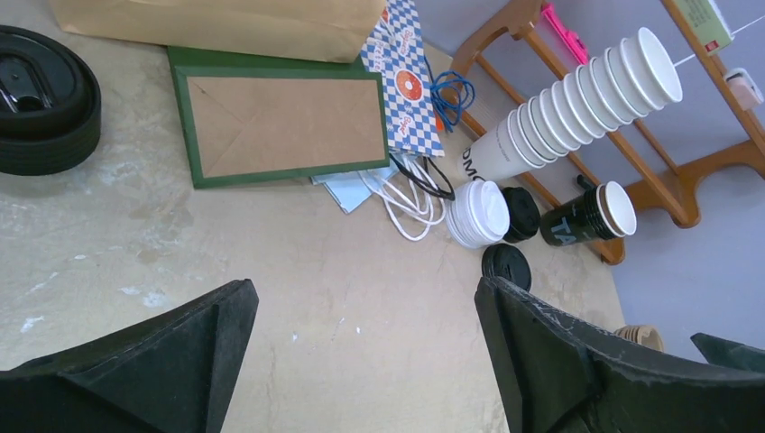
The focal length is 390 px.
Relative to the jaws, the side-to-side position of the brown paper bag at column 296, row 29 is 3.3 in left.
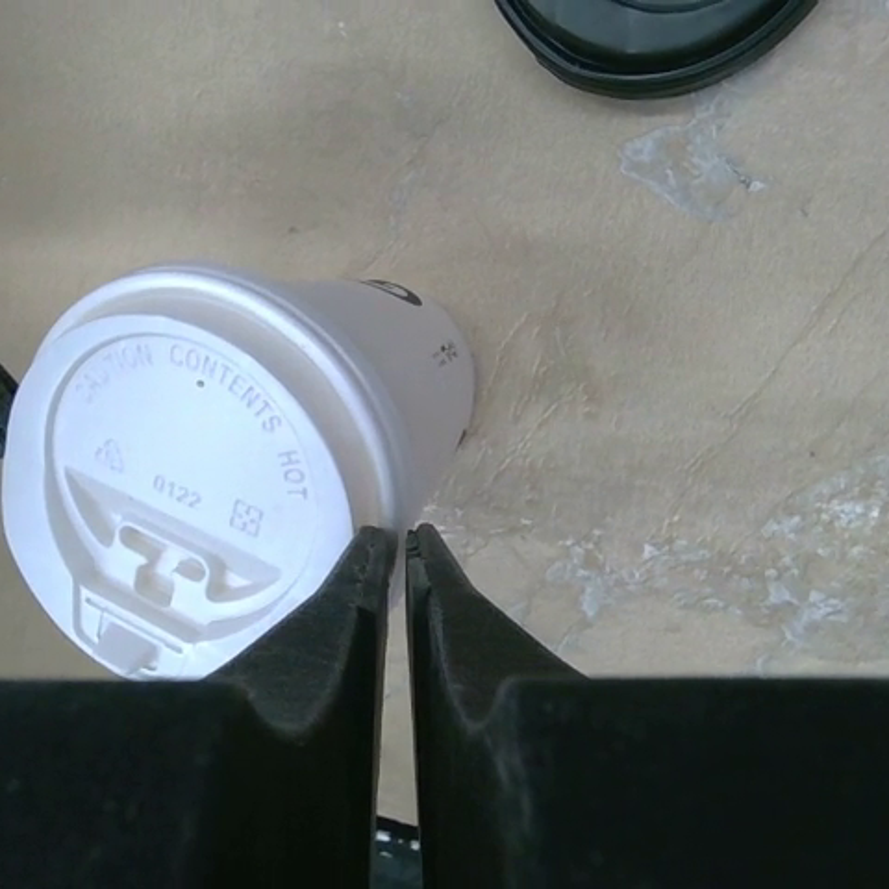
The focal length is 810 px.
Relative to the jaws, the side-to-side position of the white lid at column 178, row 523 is 1.7 in left.
